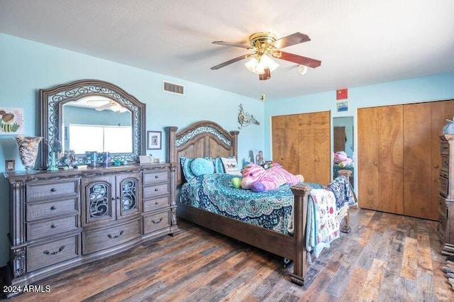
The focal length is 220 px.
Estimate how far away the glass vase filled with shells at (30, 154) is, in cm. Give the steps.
Opposite edges: (28, 136), (28, 170)
Physical size ≈ 33.8 cm
Size in the image = 170 - 136 = 34 px
Depth = focal length * physical size / size in the image = 220 * 33.8 / 34 = 218.7 cm
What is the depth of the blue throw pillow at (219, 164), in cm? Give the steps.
Opposite edges: (217, 157), (220, 173)
Physical size ≈ 29.5 cm
Size in the image = sqrt((220 - 217)^2 + (173 - 157)^2) = 16 px
Depth = focal length * physical size / size in the image = 220 * 29.5 / 16 = 405.6 cm
